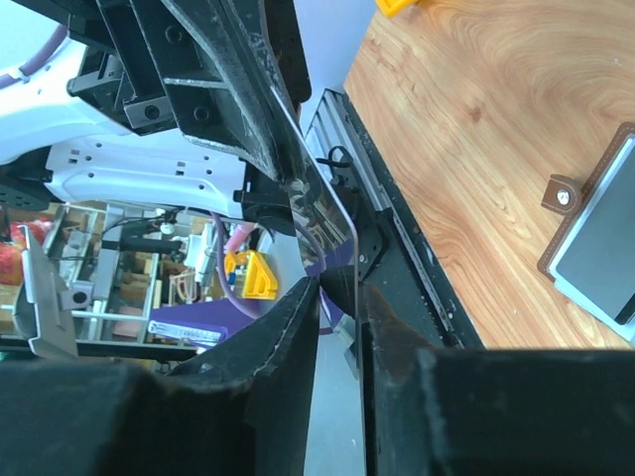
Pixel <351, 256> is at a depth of 0.135 metres.
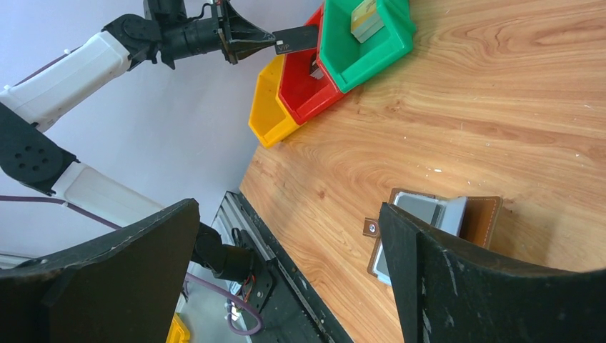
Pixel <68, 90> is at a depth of 0.442 metres.
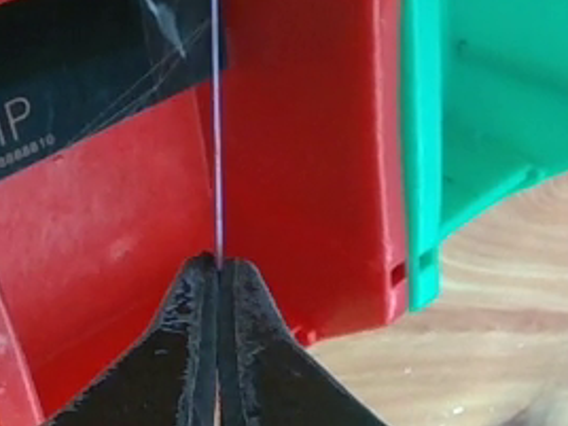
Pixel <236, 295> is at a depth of 0.121 metres.
